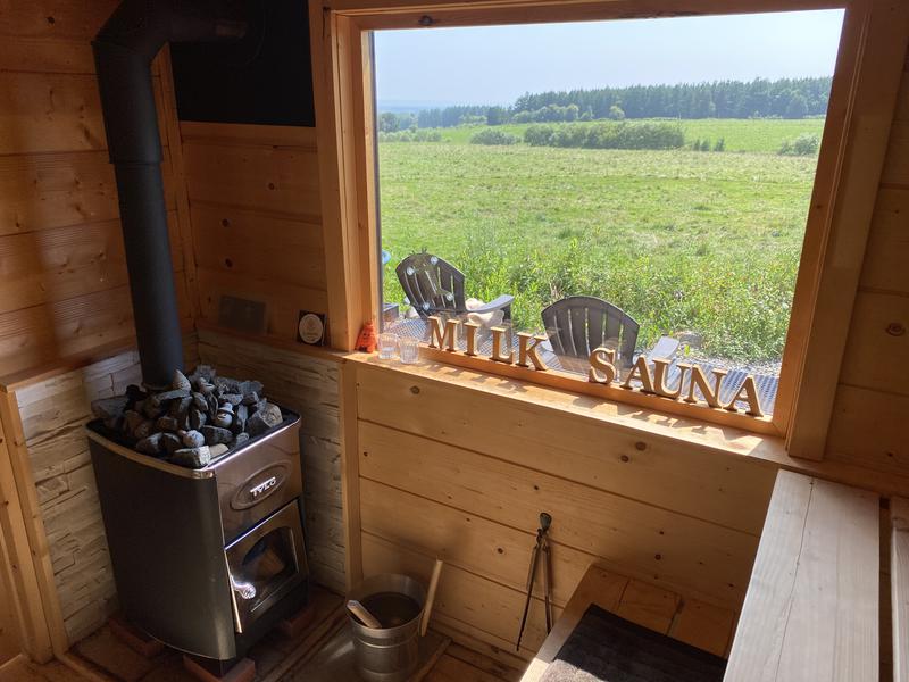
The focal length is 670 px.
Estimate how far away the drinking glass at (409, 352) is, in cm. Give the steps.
Edge pixels: (408, 336), (408, 364)
Real size ≈ 7.9 cm
Size in the image = 364 − 336 = 28 px
Depth = focal length × real size / size in the image = 670 × 7.9 / 28 = 189.0 cm
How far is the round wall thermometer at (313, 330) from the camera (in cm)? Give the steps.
Edge pixels: (311, 311), (311, 345)
Real size ≈ 10.4 cm
Size in the image = 345 − 311 = 34 px
Depth = focal length × real size / size in the image = 670 × 10.4 / 34 = 204.9 cm
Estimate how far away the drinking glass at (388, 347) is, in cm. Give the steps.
Edge pixels: (387, 332), (387, 359)
Real size ≈ 8.2 cm
Size in the image = 359 − 332 = 27 px
Depth = focal length × real size / size in the image = 670 × 8.2 / 27 = 203.5 cm
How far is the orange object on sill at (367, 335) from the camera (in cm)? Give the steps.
Edge pixels: (366, 322), (366, 353)
Real size ≈ 9.3 cm
Size in the image = 353 − 322 = 31 px
Depth = focal length × real size / size in the image = 670 × 9.3 / 31 = 201.0 cm
